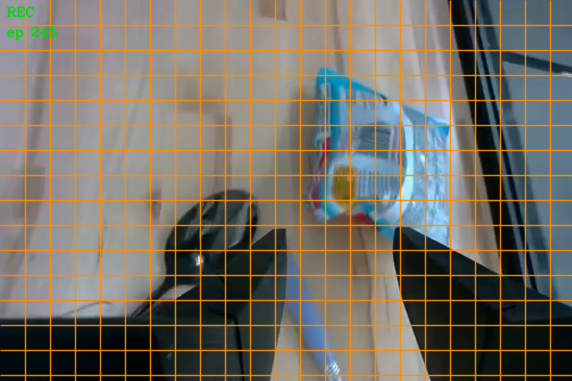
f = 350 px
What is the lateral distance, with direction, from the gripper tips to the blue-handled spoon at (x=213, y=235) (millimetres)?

Roughly 74 mm to the left.

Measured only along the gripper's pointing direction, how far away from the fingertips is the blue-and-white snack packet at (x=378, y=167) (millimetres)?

109 mm ahead.

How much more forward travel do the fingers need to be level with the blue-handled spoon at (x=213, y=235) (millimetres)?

About 98 mm, forward only.

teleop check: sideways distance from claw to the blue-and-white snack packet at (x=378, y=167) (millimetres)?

It comes to 29 mm to the right.

